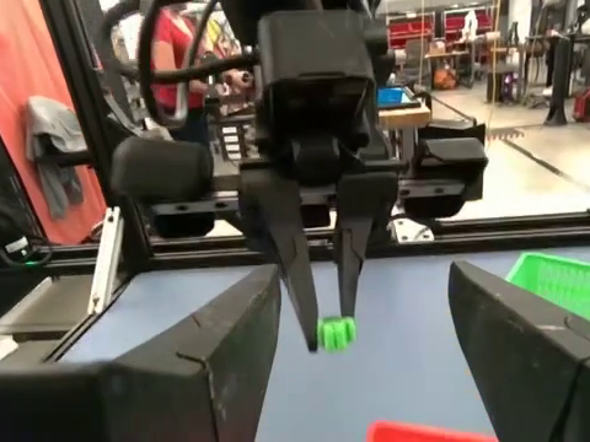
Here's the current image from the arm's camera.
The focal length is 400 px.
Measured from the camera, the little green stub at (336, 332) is 0.6 feet away.
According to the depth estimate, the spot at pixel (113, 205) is 1.9 feet from the camera.
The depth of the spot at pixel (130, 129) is 1.8 feet.
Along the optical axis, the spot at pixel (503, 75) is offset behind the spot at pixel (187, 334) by 13.6 feet.
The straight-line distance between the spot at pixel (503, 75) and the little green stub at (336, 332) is 16.1 feet.
